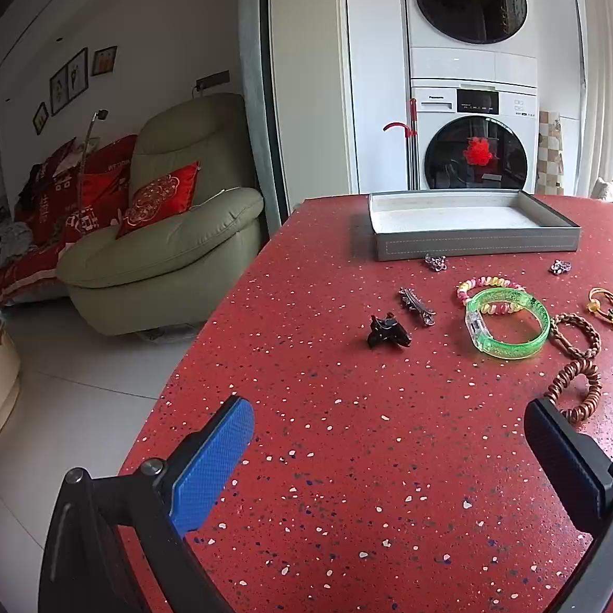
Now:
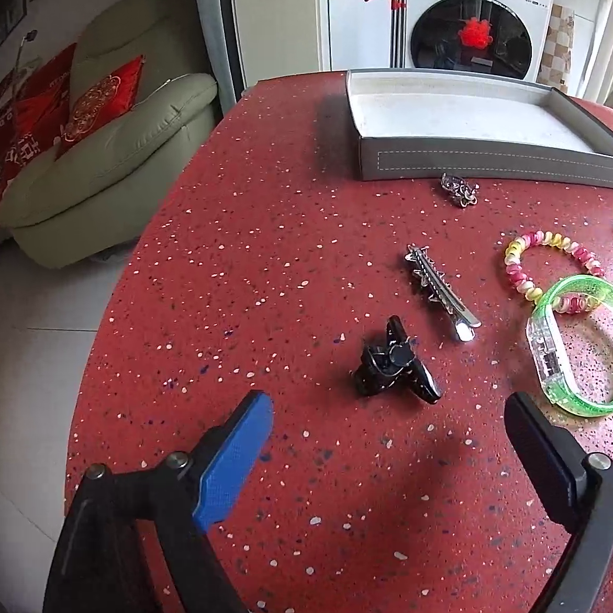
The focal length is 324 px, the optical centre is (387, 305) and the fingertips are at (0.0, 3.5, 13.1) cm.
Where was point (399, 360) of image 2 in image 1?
[389, 324]
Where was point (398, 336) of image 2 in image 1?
[390, 316]
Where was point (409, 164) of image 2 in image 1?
[406, 249]
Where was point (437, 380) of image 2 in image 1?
[412, 342]
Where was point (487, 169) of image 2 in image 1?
[457, 249]
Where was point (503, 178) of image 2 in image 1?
[468, 255]
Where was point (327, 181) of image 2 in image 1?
[357, 262]
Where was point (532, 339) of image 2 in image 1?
[468, 322]
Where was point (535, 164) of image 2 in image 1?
[491, 242]
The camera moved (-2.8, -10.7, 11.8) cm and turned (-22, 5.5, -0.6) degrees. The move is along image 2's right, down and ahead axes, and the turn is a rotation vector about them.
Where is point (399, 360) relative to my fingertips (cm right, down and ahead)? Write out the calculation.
Match in image 1: (389, 324)
Lens distortion: small
Without the rotation = (389, 324) rotated by (22, -5.5, 0.6) degrees = (357, 195)
Disparity in y = 195 − 360 = -165 px
Pixels from centre = 195 − 305 = -110 px
Depth = (focal length × move down − pixels from centre × move ahead) / disparity = (324 × (-10.7) − (-110) × 11.8) / (-165) = (-3466.8 − (-1298)) / (-165) = -2168.8 / (-165) = 13.1 cm
Right of the camera = (x − centre x) × depth / focal length = (399 − 387) × 13.1 / 324 = 0.5 cm
Down from the camera = (y − centre y) × depth / focal length = (360 − 305) × 13.1 / 324 = 2.2 cm
From the fingertips = (right, down, depth) − fingertips = (0.5, 2.2, 13.1) − (0.0, 3.5, 13.1) = (0.5, -1.3, 0.0) cm
Would the fingertips close on that exact spot? maybe
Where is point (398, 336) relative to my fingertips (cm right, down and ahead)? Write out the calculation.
Match in image 1: (390, 316)
Lens distortion: small
Without the rotation = (390, 316) rotated by (22, -5.5, 0.6) degrees = (358, 186)
Disparity in y = 186 − 336 = -150 px
Pixels from centre = 186 − 305 = -119 px
Depth = (focal length × move down − pixels from centre × move ahead) / disparity = (324 × (-10.7) − (-119) × 11.8) / (-150) = (-3466.8 − (-1404.2)) / (-150) = -2062.6 / (-150) = 13.8 cm
Right of the camera = (x − centre x) × depth / focal length = (398 − 387) × 13.8 / 324 = 0.5 cm
Down from the camera = (y − centre y) × depth / focal length = (336 − 305) × 13.8 / 324 = 1.3 cm
From the fingertips = (right, down, depth) − fingertips = (0.5, 1.3, 13.8) − (0.0, 3.5, 13.1) = (0.5, -2.2, 0.7) cm
Would the fingertips close on that exact spot? no
